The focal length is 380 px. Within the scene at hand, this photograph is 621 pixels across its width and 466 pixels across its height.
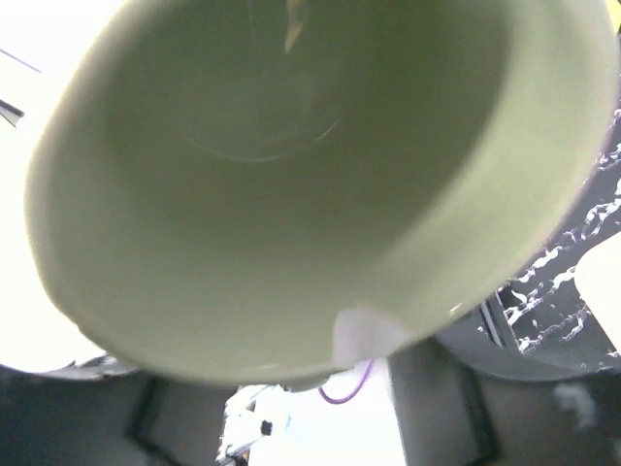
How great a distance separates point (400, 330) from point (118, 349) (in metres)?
0.053

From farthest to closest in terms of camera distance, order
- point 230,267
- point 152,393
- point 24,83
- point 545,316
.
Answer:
point 24,83
point 545,316
point 230,267
point 152,393

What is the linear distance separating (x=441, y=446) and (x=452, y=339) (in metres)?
0.024

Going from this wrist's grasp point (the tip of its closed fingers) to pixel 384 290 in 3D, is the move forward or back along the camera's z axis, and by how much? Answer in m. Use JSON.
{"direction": "back", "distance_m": 0.064}

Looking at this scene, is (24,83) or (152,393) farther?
(24,83)

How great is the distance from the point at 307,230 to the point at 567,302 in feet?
1.317

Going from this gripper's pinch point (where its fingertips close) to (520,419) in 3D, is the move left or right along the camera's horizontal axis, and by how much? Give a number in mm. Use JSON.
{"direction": "right", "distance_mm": 29}

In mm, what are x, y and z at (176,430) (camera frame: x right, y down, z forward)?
(-27, 38, 74)

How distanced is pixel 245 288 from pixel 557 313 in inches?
16.50

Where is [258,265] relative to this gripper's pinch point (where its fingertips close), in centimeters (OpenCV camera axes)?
(-1.2, -1.3, -5.7)

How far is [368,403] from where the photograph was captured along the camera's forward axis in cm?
56.8

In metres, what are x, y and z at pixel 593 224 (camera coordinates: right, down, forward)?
(0.302, -0.013, 0.407)

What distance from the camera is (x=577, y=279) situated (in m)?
0.387

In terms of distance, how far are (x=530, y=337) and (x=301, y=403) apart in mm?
452

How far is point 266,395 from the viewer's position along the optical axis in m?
0.843

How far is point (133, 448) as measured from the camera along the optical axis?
0.062 m

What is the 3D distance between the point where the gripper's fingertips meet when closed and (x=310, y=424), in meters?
0.600

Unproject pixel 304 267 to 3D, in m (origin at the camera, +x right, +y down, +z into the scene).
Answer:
(-0.003, 0.007, 0.093)

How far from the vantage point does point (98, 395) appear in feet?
0.158

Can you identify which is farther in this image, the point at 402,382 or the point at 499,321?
the point at 499,321

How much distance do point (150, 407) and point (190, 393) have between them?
0.070 feet

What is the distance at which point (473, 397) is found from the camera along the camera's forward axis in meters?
0.056

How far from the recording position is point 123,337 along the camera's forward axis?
0.062 metres

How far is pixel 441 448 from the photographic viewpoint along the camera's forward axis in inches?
2.82

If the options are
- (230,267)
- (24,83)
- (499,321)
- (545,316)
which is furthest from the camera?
(24,83)

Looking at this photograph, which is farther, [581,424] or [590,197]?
[590,197]

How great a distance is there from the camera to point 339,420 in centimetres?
60.6
